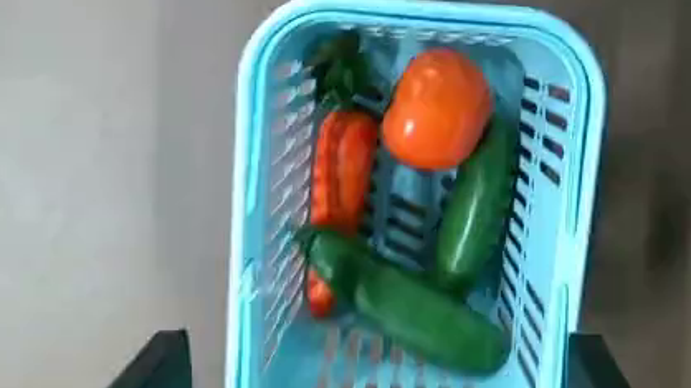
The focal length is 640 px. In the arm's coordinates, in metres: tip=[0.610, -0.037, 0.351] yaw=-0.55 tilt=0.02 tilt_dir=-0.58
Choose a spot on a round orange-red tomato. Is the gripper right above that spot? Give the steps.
Round orange-red tomato: pixel (437, 108)
Where the gripper would land: (400, 148)
Offset right in the picture ≈ 0.025 m
Offset up in the picture ≈ 0.028 m
Picture right, in the arm's axes = (cos(yaw), sin(yaw)) = (cos(-0.55), sin(-0.55)) = (0.853, -0.523)
Picture up, in the arm's axes = (-sin(yaw), cos(yaw)) = (0.523, 0.853)
Move = offset right * picture right + offset up * picture up = 0.025 * (0.853, -0.523) + 0.028 * (0.523, 0.853) = (0.036, 0.011) m
New position = tip + move = (0.610, -0.037) + (0.036, 0.011) = (0.646, -0.026) m
Length of the move = sqrt(0.036^2 + 0.011^2) = 0.038 m
Lined up (within 0.02 m)? 0.038 >= 0.02, so no
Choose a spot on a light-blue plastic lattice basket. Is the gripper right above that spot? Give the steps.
Light-blue plastic lattice basket: pixel (262, 261)
Where the gripper would land: (400, 148)
Offset right in the picture ≈ -0.080 m
Offset up in the picture ≈ -0.056 m
Picture right, in the arm's axes = (cos(yaw), sin(yaw)) = (cos(-0.55), sin(-0.55)) = (0.853, -0.523)
Picture up, in the arm's axes = (-sin(yaw), cos(yaw)) = (0.523, 0.853)
Move = offset right * picture right + offset up * picture up = -0.080 * (0.853, -0.523) + (-0.056) * (0.523, 0.853) = (-0.098, -0.006) m
New position = tip + move = (0.610, -0.037) + (-0.098, -0.006) = (0.512, -0.043) m
Length of the move = sqrt((-0.098)^2 + (-0.006)^2) = 0.098 m
Lined up (within 0.02 m)? 0.098 >= 0.02, so no
